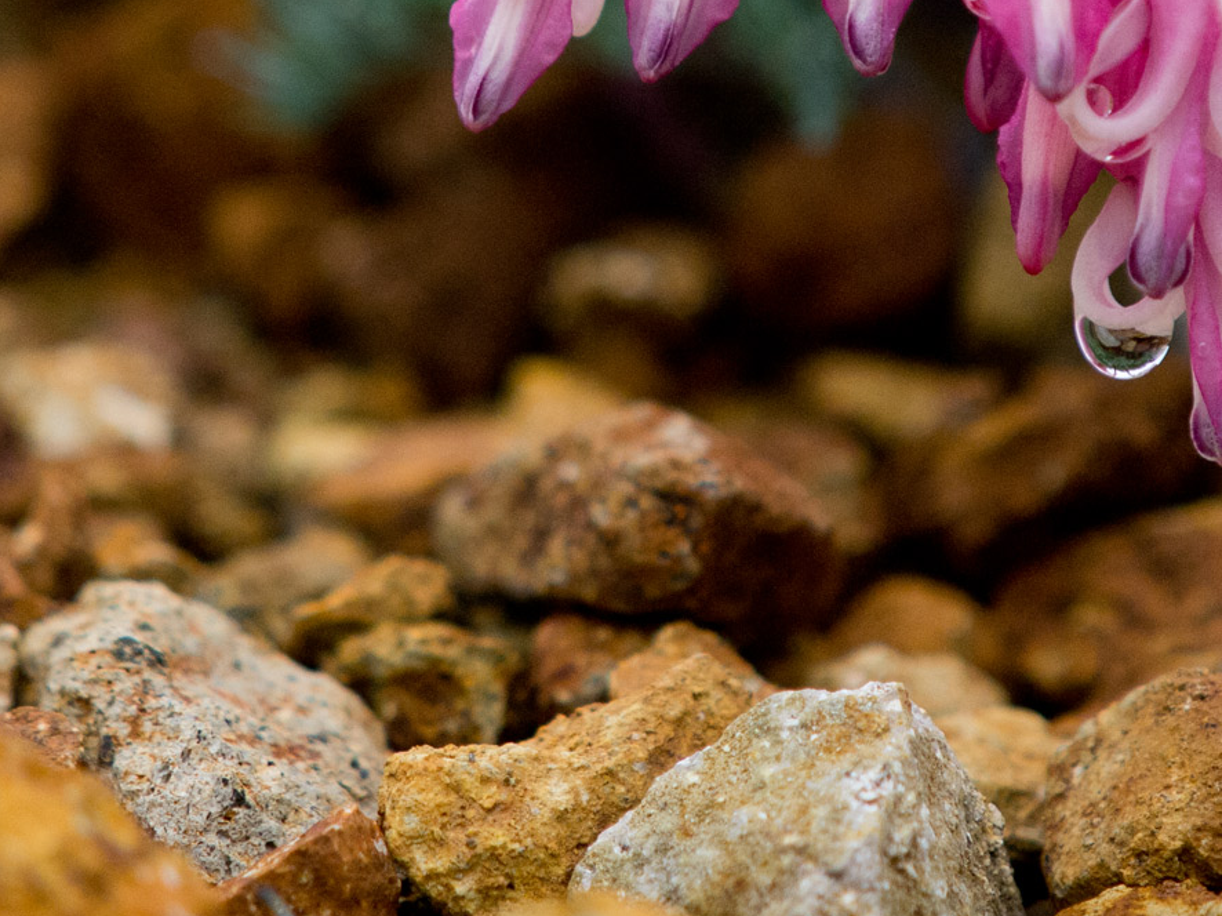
Could you estimate how far the pebble at (824,835) is from the camera in millimetres? -> 140 mm
What's the distance from my viewpoint to pixel (766,555) in millimetres? -> 176 mm
Which lies at a shorter distance from the camera: pixel (750,541) or pixel (1054,11)? -> pixel (1054,11)
Depth reading at pixel (1025,138) in millimetres? -> 141 mm
If you stretched a string from the pebble at (824,835) straight to pixel (1054,11), how long would it be in millimetres? -> 43 mm
